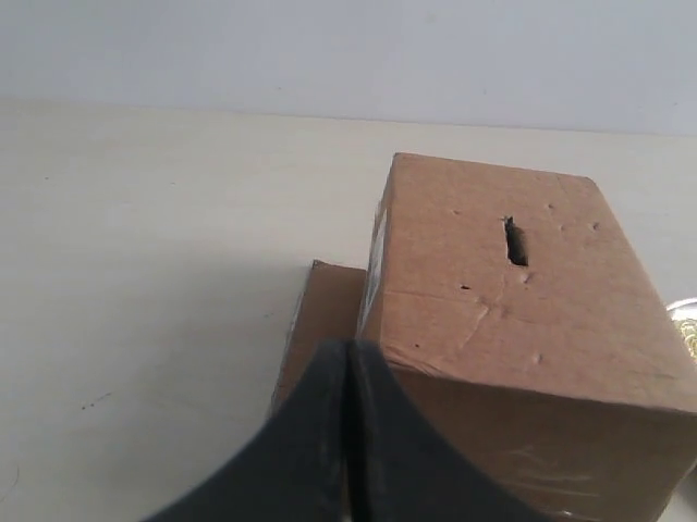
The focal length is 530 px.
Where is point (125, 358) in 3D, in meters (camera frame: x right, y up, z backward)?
(-0.137, -0.076, -0.336)

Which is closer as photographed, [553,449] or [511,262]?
[553,449]

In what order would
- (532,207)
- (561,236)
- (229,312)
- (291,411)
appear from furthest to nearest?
1. (229,312)
2. (532,207)
3. (561,236)
4. (291,411)

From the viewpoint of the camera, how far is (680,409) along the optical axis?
20.4cm

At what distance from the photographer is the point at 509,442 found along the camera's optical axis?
222 millimetres

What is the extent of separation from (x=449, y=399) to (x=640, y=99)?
614 millimetres

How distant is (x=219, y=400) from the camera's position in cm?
31.6

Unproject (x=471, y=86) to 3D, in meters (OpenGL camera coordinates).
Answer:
(0.152, 0.183, -0.652)

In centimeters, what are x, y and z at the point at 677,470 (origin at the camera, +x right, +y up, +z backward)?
(13.6, -9.6, -22.2)

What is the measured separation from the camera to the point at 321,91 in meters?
0.644

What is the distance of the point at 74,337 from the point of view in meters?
0.346

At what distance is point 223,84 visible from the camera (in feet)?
2.075

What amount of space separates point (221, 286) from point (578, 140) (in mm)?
493

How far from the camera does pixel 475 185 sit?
333mm

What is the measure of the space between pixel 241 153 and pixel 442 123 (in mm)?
263

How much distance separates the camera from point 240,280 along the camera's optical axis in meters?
0.405

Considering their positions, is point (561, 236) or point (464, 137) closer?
point (561, 236)

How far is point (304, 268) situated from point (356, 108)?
30.3 centimetres

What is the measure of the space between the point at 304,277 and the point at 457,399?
0.713 feet

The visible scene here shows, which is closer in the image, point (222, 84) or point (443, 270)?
point (443, 270)

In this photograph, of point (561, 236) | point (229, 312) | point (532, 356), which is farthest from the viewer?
point (229, 312)

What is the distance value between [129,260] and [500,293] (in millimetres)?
288

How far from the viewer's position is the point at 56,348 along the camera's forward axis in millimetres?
338
